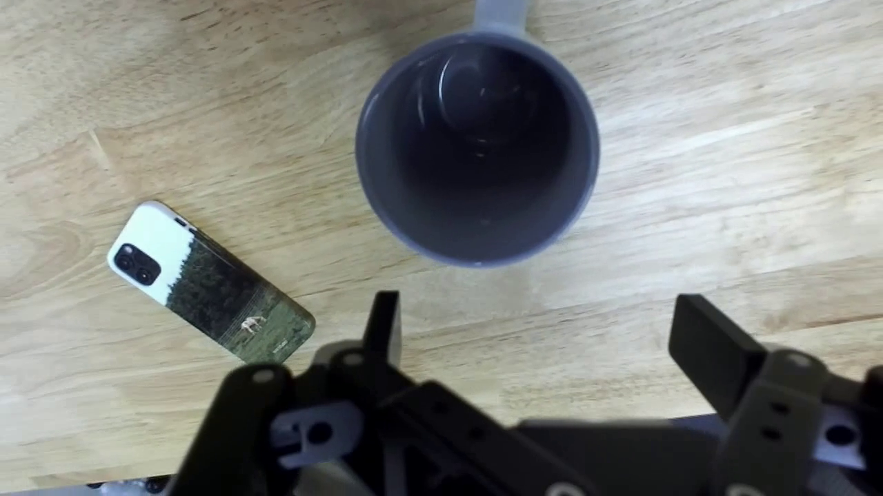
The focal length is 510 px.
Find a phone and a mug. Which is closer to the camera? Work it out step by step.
Phone: at (170, 260), depth ≈ 36.4 cm
Mug: at (479, 147), depth ≈ 30.1 cm
Comparison: 30.1 < 36.4
Closer: mug
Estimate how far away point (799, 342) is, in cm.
34.5
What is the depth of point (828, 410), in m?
0.11
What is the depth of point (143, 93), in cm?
31.4
